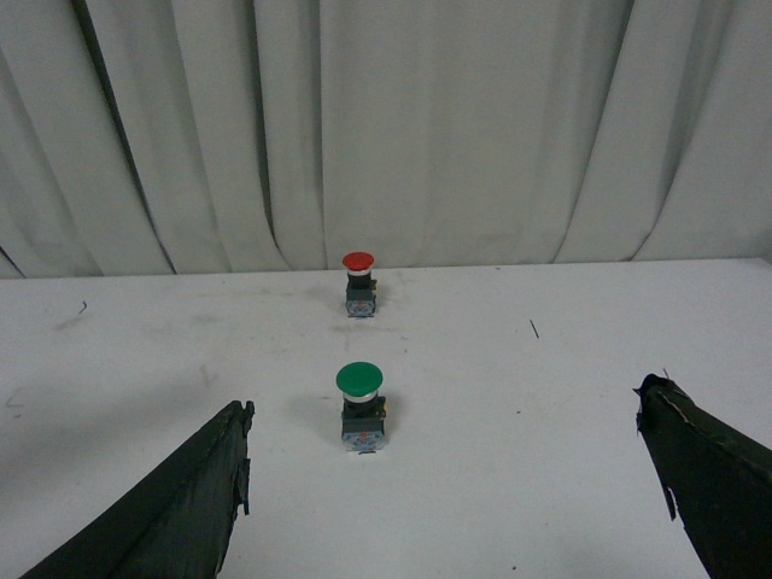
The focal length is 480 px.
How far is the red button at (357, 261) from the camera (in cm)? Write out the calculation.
True size ~ 3.7 cm
Opposite edges: (343, 261), (373, 261)
Size in pixels = 373 - 343 = 30 px
Distance from the camera = focal length * true size / size in pixels = 480 * 3.7 / 30 = 59.2 cm
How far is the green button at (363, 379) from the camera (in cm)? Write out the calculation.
True size ~ 3.6 cm
Opposite edges: (337, 379), (381, 379)
Size in pixels = 381 - 337 = 44 px
Distance from the camera = focal length * true size / size in pixels = 480 * 3.6 / 44 = 39.3 cm
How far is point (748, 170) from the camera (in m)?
0.62
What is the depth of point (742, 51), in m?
0.53
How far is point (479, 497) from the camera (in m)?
0.38
